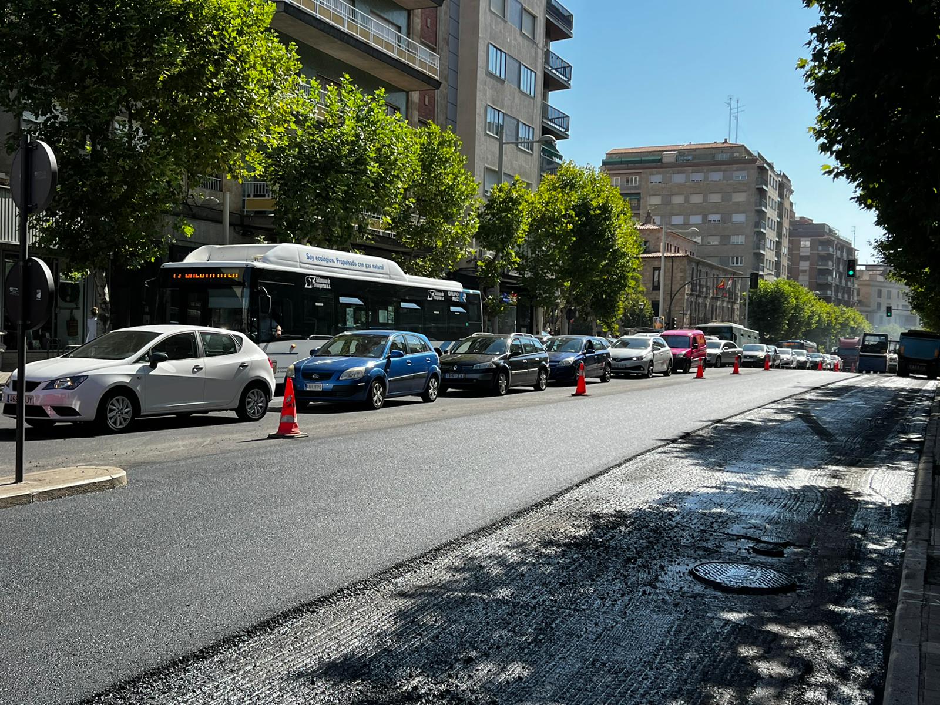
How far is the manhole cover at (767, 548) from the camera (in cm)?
604.3
